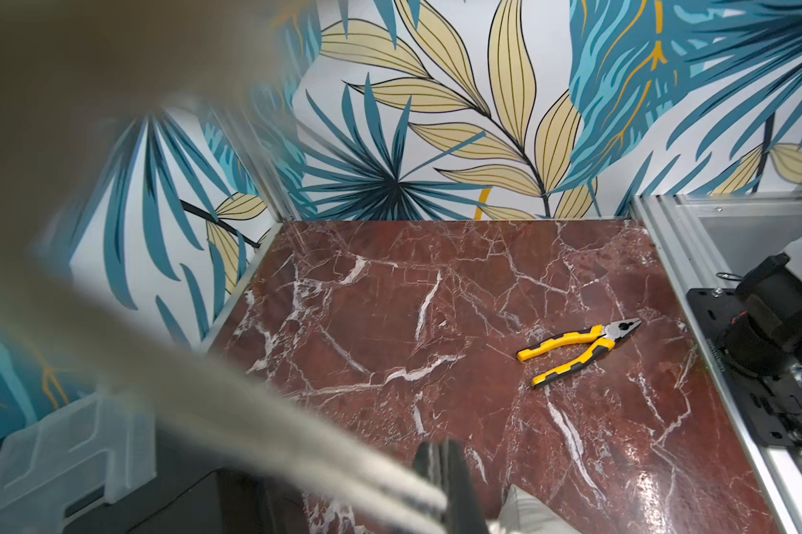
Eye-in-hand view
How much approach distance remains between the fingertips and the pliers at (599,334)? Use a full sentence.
The pliers at (599,334) lie ahead of the gripper tips, along the gripper axis, by 29.2 cm.
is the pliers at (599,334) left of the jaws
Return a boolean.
false
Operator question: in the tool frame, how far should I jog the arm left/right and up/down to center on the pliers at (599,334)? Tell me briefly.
Move the gripper 22.0 cm right and 18.3 cm down.
